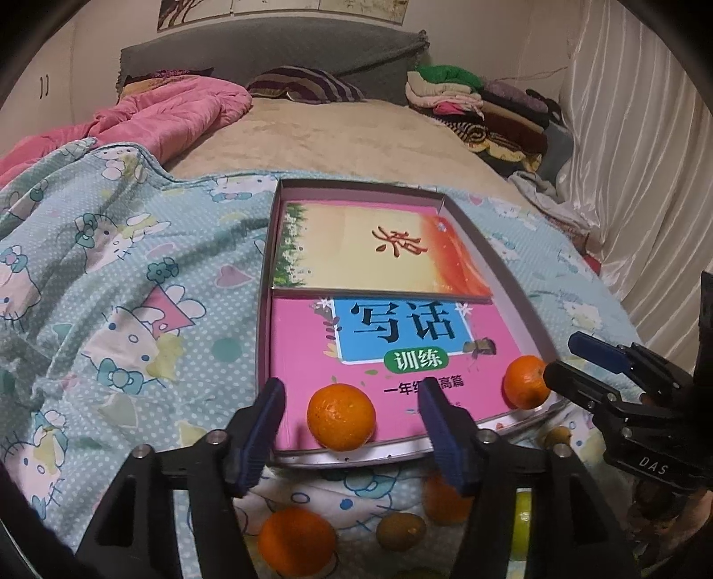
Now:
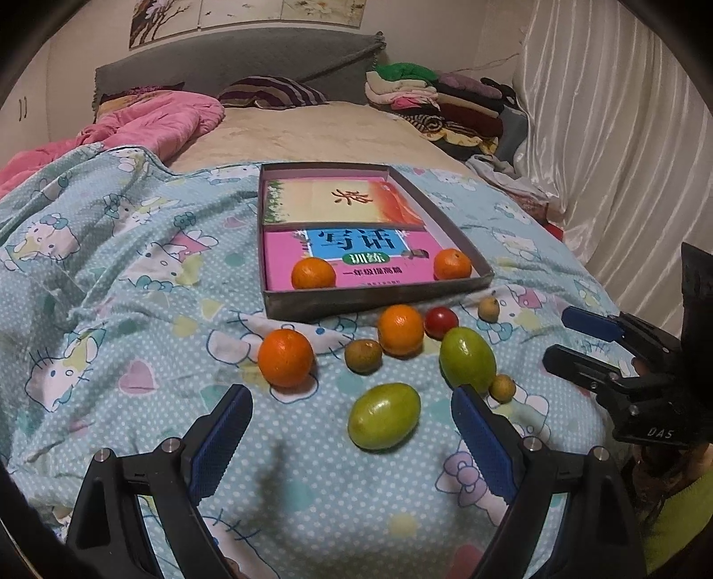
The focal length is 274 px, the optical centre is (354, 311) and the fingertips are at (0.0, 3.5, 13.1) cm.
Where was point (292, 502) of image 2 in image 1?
out of view
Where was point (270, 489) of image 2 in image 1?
out of view
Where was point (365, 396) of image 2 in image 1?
out of view
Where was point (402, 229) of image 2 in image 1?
[464, 301]
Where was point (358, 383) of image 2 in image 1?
[389, 561]
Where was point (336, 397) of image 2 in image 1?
[360, 578]
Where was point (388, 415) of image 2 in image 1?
out of view
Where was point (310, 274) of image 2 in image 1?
[338, 421]
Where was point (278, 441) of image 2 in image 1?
out of view
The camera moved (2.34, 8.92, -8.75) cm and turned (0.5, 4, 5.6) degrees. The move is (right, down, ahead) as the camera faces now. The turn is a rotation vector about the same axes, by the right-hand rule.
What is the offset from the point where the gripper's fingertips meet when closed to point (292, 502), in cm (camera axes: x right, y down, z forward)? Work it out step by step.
In image 1: out of view, so can't triangulate
Depth by eye ≈ 12.4 cm
Right of the camera ≈ -3.4 cm
Down from the camera ≈ 10.7 cm
From the fingertips = (right, down, depth) - fingertips = (-3.4, 10.7, 12.4) - (0.0, 3.5, 13.1) = (-3.4, 7.2, -0.7) cm
Would closing now pinch that exact spot? no
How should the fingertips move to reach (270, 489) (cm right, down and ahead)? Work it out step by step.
In image 1: out of view, so can't triangulate
Depth by eye ≈ 12.5 cm
Right of the camera ≈ -4.7 cm
Down from the camera ≈ 10.0 cm
From the fingertips = (right, down, depth) - fingertips = (-4.7, 10.0, 12.5) - (0.0, 3.5, 13.1) = (-4.7, 6.5, -0.6) cm
Would closing now pinch that exact spot? no
